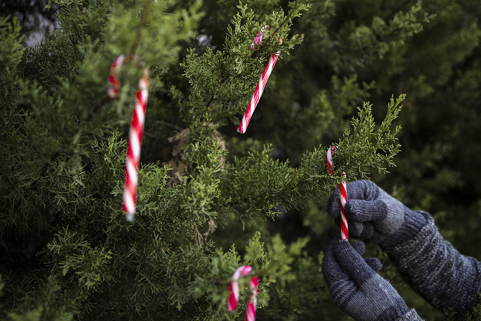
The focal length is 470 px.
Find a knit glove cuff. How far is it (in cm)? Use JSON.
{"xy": [407, 228], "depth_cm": 66.8}
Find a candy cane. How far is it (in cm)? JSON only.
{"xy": [132, 134], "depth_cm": 48.8}
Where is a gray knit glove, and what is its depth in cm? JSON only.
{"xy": [376, 215], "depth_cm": 63.7}
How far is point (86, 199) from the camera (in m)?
0.575
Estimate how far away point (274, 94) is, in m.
0.900
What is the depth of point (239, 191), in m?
0.625
